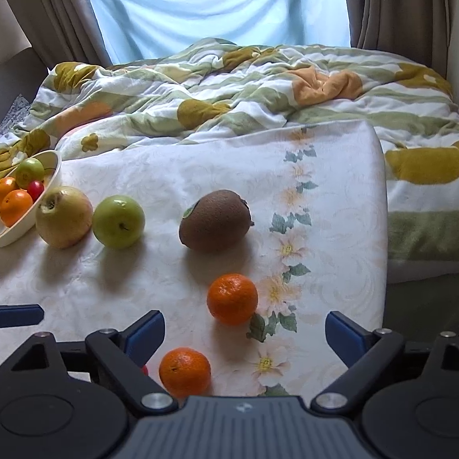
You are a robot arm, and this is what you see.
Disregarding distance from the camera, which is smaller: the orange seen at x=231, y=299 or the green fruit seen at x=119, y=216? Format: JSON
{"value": "orange"}
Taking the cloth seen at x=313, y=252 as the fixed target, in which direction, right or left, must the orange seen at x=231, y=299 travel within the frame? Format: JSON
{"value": "right"}
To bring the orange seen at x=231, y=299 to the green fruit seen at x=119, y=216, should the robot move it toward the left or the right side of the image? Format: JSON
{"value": "left"}
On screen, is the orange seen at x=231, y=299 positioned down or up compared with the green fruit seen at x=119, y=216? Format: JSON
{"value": "down"}
